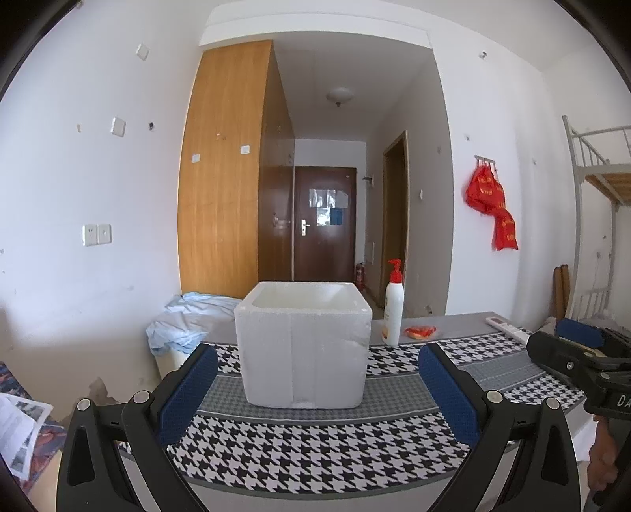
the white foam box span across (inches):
6.9
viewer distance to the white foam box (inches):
12.1
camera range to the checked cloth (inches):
9.5
